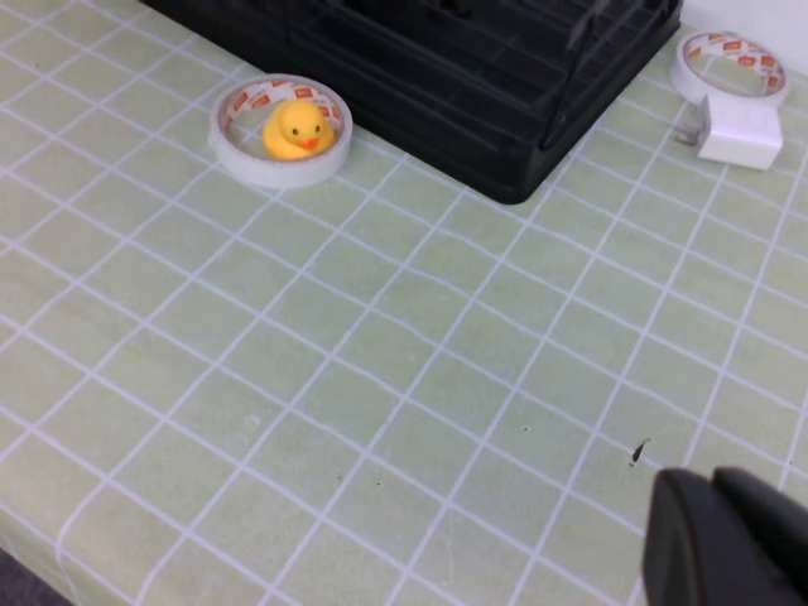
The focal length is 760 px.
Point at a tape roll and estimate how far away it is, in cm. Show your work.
Pixel: (270, 89)
Endpoints: (210, 122), (350, 140)
Size in pixels = √((350 − 210)² + (140 − 122)²) = 141 px
True size ≈ 9.1 cm
Depth = focal length × true size ÷ size in pixels = 760 × 9.1 ÷ 141 = 49.0 cm
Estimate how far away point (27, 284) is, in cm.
43.7
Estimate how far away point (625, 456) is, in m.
0.417
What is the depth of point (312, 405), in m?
0.411
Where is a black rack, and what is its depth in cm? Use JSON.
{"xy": [486, 89], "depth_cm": 51.7}
